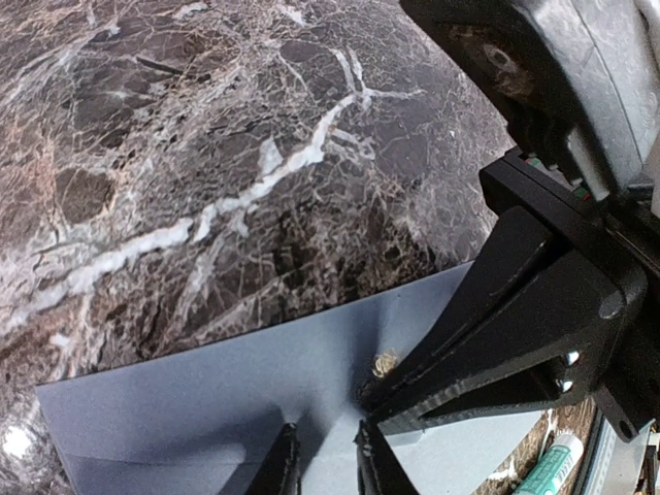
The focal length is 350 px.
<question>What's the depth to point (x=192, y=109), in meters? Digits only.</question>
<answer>0.101</answer>
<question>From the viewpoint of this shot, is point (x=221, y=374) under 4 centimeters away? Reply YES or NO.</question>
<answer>NO</answer>
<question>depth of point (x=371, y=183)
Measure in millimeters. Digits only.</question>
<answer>134</answer>
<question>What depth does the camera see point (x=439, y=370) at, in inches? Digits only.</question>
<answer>3.5</answer>
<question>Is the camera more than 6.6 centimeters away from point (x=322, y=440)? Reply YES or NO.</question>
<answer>YES</answer>
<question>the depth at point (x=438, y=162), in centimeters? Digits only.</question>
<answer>15.9</answer>
